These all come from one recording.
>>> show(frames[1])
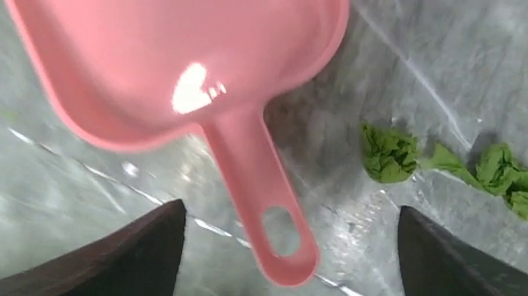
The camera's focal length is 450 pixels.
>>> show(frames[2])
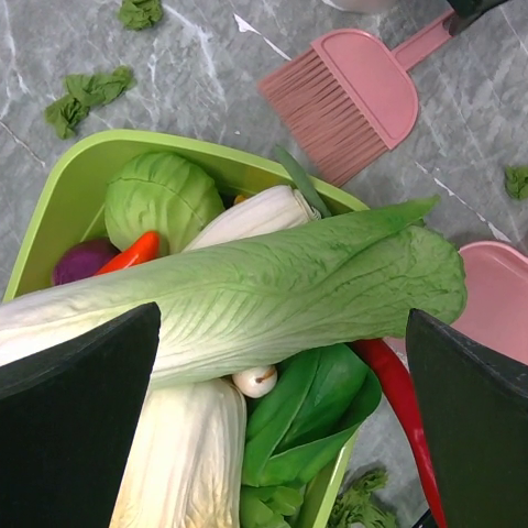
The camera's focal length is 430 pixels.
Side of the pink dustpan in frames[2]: right.
